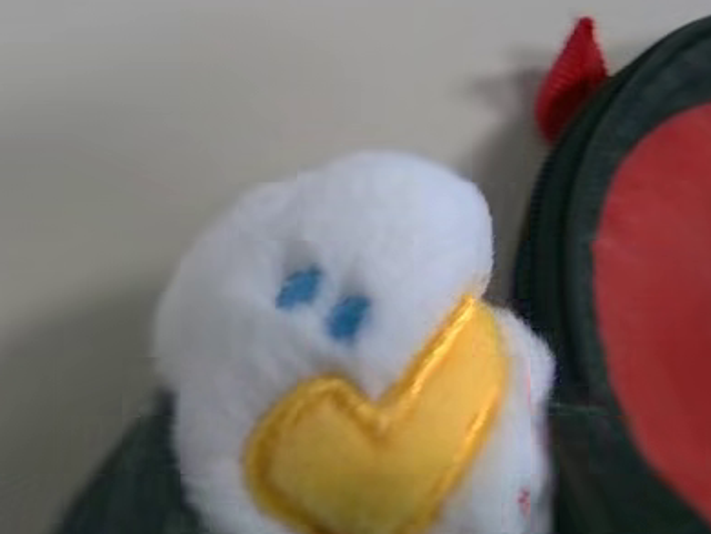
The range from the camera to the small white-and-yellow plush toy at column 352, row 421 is 68mm.
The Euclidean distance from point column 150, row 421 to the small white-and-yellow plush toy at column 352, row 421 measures 25mm.
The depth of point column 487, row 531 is 69mm.
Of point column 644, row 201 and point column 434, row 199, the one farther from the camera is point column 644, row 201.
